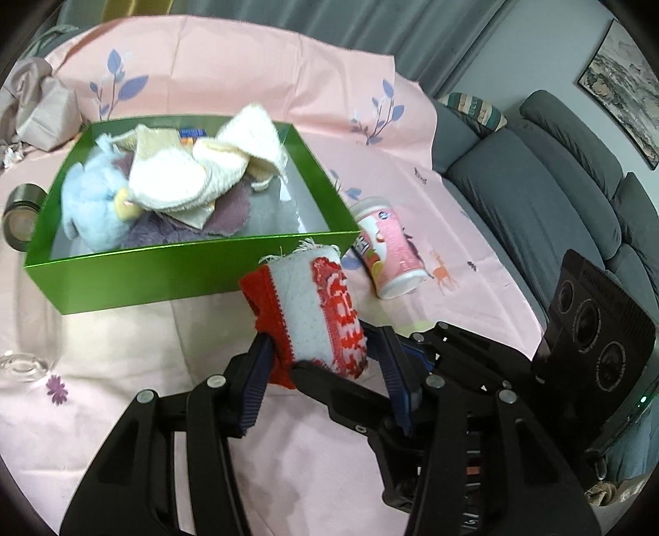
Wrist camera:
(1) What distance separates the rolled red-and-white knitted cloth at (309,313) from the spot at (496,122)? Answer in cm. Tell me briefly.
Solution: Approximately 116.1 centimetres.
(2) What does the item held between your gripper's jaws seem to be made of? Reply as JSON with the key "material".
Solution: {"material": "fabric"}
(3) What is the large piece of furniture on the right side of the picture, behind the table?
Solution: It is a sofa with several cushions.
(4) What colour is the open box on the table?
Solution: The open box is green.
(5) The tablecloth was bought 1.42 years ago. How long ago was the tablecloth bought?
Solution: The tablecloth was bought 1.42 years ago.
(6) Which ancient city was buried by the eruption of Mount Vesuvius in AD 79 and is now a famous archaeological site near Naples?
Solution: Pompeii
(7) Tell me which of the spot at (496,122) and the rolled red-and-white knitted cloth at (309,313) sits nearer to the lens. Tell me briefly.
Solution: The rolled red-and-white knitted cloth at (309,313).
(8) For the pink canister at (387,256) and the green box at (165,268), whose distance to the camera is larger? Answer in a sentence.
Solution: The farther one is the pink canister.
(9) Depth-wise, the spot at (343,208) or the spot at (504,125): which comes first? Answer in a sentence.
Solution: It's the spot at (343,208).
